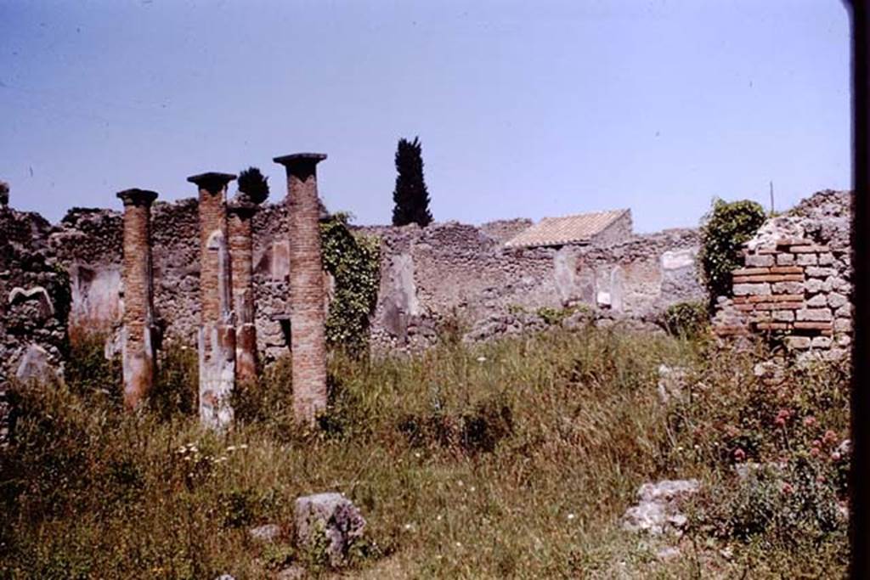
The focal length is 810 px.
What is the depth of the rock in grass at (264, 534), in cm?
666.0
